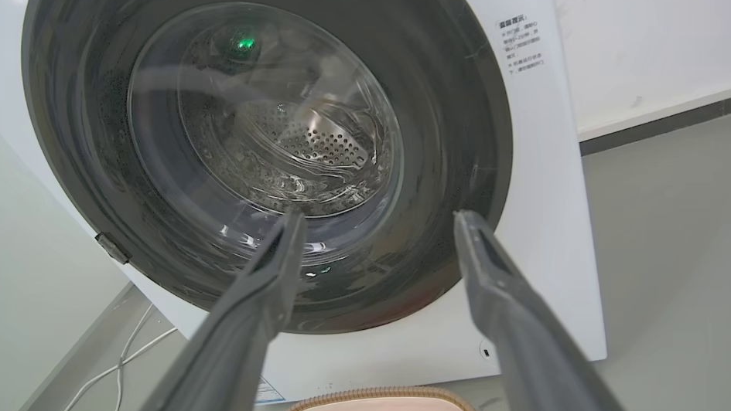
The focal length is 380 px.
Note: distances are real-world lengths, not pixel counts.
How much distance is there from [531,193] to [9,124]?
1.985 ft

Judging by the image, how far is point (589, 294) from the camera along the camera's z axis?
1.556 feet

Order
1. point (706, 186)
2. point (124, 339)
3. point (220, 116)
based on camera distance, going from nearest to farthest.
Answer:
point (220, 116) → point (706, 186) → point (124, 339)

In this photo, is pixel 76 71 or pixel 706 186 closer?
pixel 76 71

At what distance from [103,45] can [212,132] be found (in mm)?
141

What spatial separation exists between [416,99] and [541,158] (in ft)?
0.476

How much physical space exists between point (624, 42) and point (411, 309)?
83.1 cm

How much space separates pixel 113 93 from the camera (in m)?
0.390

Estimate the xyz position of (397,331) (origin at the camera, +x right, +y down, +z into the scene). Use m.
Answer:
(0.047, 0.184, 0.562)

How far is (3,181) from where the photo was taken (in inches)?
41.88

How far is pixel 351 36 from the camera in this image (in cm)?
32.1

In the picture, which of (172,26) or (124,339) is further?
(124,339)

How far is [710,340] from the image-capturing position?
51.5 centimetres

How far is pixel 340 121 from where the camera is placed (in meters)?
0.433

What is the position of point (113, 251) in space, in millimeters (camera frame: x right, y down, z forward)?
(-320, 58, 488)

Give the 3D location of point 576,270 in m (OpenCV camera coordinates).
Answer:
(0.254, 0.079, 0.455)

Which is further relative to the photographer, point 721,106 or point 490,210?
point 721,106

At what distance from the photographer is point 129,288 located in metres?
1.359

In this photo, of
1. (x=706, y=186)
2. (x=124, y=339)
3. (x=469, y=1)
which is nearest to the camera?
(x=469, y=1)

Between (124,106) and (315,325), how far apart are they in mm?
346

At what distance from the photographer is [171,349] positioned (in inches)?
42.26

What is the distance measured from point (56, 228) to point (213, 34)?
1155mm

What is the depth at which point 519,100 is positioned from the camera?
350 mm
